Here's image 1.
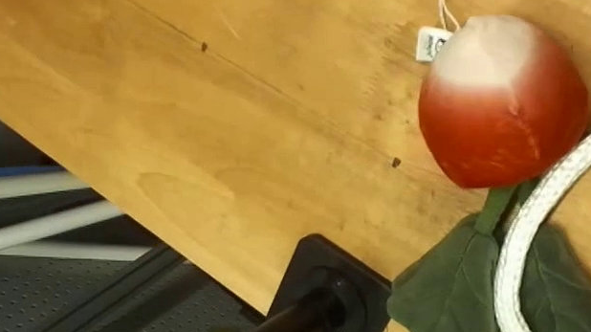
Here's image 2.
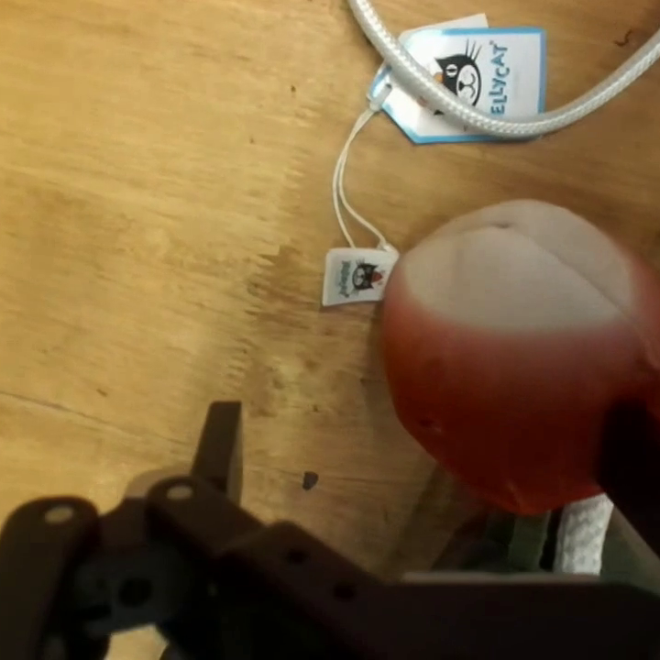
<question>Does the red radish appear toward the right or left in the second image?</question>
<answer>Right</answer>
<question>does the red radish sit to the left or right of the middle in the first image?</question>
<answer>Right</answer>
